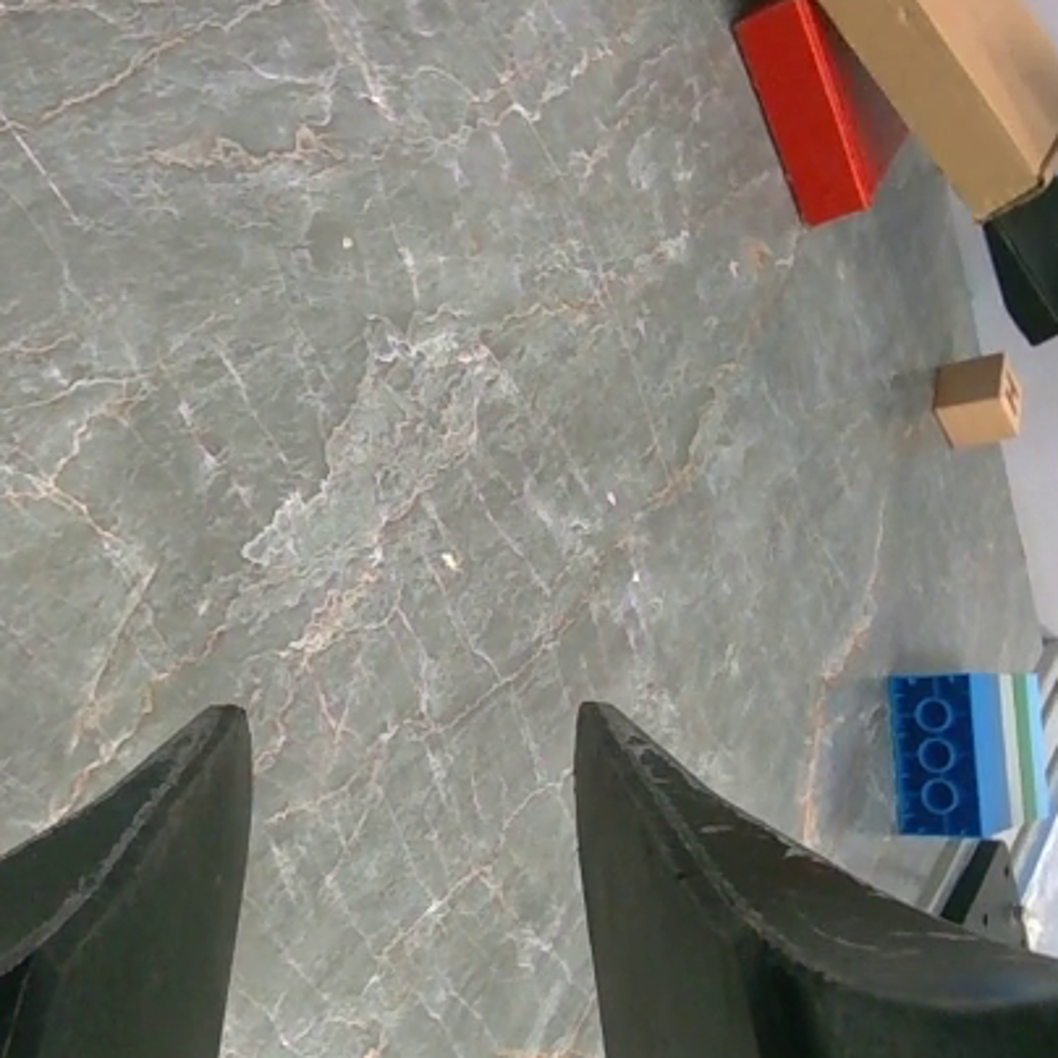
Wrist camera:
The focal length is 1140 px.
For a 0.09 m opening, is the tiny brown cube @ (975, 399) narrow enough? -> yes
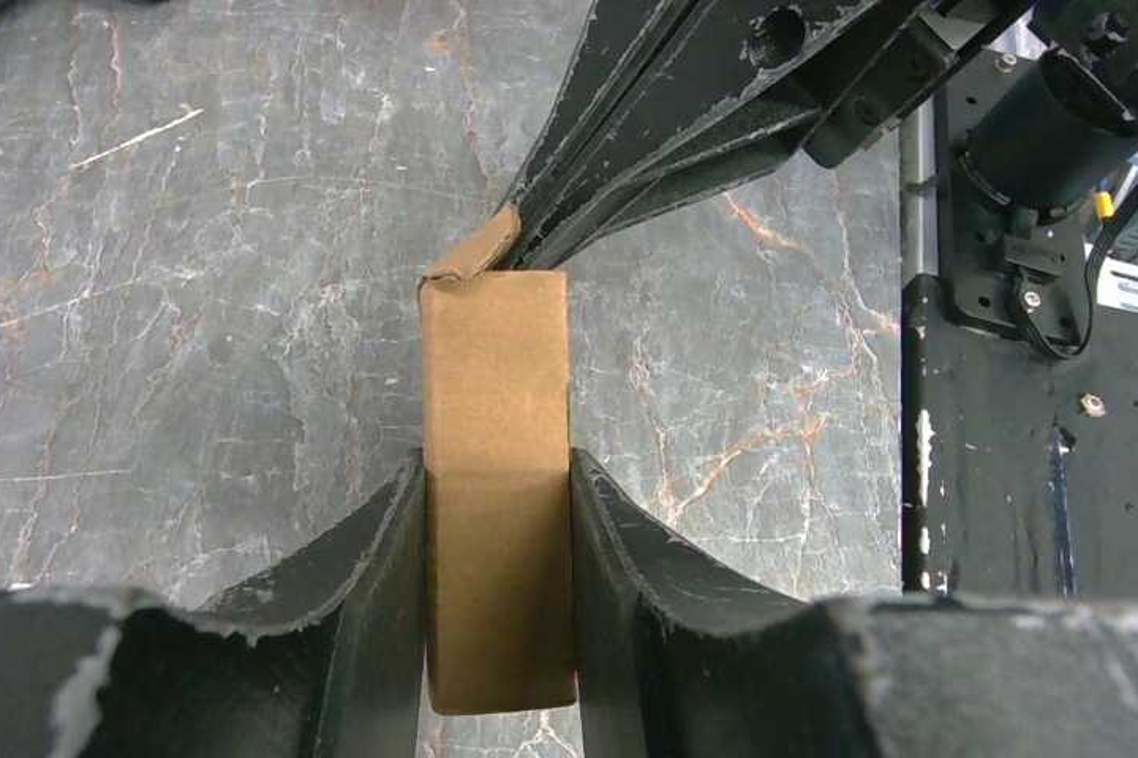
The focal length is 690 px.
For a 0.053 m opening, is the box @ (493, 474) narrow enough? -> yes
